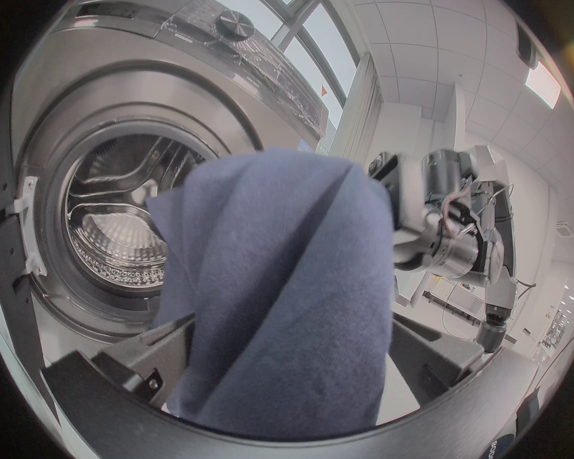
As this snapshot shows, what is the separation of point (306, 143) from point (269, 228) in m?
0.314

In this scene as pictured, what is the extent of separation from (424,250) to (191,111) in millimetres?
288

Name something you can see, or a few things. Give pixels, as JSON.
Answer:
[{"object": "cloth", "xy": [287, 287]}]

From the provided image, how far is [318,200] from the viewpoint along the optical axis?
75 mm

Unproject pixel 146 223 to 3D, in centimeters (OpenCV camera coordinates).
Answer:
(-42.3, -1.8, 37.0)

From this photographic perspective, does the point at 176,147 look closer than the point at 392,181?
No

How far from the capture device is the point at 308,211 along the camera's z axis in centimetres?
7.5

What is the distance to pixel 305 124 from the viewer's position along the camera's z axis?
285mm

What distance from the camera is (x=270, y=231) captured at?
73 millimetres

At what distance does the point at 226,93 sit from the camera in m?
0.161

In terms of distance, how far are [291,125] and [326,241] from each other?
0.941 feet

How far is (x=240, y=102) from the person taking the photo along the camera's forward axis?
182mm

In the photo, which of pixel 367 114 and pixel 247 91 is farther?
pixel 367 114

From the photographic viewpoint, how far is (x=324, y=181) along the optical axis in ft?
0.253

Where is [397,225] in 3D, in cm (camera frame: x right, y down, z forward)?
(5.3, -0.2, 6.5)

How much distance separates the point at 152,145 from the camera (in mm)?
305

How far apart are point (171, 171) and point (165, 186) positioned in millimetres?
48

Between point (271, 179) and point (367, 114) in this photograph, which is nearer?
point (271, 179)
